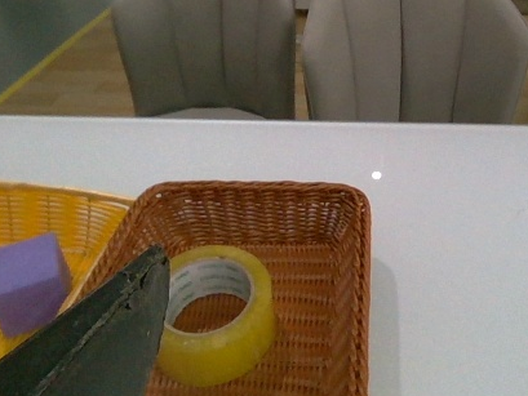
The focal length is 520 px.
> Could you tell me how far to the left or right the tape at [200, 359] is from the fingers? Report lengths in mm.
left 117
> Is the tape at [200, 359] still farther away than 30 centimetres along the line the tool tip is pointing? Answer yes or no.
no
